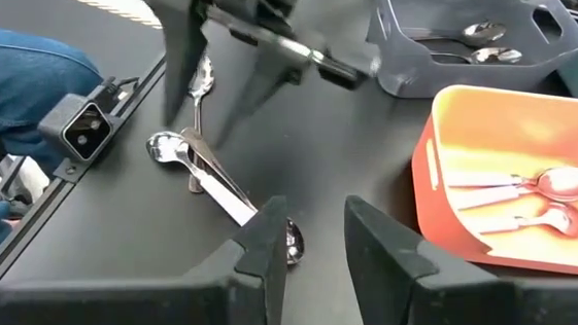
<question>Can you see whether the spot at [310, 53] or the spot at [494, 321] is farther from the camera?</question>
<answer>spot at [310, 53]</answer>
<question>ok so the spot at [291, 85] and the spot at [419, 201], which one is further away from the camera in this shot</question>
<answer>spot at [291, 85]</answer>
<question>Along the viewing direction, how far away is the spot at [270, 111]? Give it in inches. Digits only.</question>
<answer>15</answer>
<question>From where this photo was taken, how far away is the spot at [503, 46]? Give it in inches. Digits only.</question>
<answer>17</answer>
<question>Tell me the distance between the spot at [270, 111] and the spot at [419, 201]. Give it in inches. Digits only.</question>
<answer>7</answer>
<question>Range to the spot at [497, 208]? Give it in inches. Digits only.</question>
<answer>13</answer>
